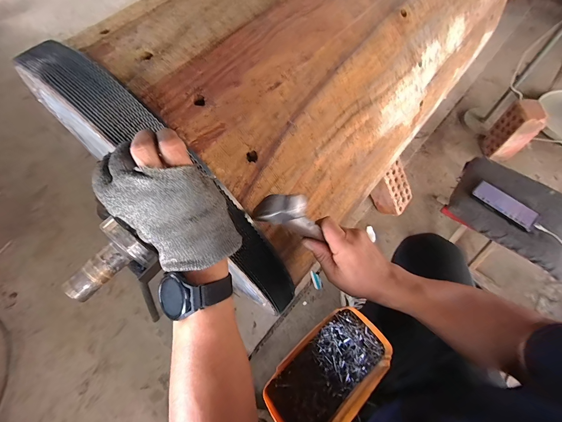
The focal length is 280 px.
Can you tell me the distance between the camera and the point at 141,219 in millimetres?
249

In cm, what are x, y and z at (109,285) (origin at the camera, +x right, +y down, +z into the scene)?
(-58.3, 25.3, 93.9)

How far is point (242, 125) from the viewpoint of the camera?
1.172 ft

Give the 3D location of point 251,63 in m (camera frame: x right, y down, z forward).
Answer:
(-0.040, -0.201, 0.375)

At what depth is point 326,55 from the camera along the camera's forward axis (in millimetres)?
424

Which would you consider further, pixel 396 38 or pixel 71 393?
pixel 71 393

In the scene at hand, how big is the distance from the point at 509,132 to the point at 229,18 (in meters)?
1.116

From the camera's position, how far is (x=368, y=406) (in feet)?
1.547

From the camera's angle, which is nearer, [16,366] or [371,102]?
[371,102]

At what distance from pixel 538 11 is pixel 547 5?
0.046 meters

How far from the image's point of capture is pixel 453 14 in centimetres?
58.7

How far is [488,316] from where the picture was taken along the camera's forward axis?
0.347m

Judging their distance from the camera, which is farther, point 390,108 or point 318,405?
point 390,108

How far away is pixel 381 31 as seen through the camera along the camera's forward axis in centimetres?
47.5

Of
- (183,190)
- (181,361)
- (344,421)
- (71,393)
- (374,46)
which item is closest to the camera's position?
(183,190)

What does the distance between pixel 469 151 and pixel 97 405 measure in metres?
1.596

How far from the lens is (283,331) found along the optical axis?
864mm

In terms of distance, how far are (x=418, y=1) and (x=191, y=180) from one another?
1.868 feet

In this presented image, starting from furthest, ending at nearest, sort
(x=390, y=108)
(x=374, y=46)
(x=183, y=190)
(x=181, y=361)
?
(x=390, y=108)
(x=374, y=46)
(x=181, y=361)
(x=183, y=190)

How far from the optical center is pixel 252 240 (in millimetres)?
372

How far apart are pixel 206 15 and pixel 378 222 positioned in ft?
2.822

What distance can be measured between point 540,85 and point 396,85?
4.282 feet

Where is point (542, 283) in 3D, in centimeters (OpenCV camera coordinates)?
(85.1, 23.4, 89.8)
